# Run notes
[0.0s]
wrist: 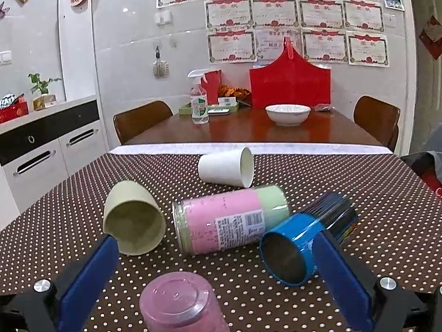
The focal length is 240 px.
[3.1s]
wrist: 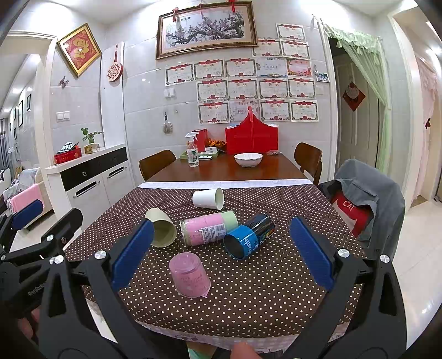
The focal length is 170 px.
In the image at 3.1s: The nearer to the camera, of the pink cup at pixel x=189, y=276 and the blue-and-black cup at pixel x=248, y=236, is the pink cup.
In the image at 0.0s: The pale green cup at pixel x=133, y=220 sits 32.3 cm from the camera.
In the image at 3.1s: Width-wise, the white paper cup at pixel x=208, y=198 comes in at 6.2 cm.
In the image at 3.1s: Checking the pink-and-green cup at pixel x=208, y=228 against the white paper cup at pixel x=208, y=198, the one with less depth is the pink-and-green cup.
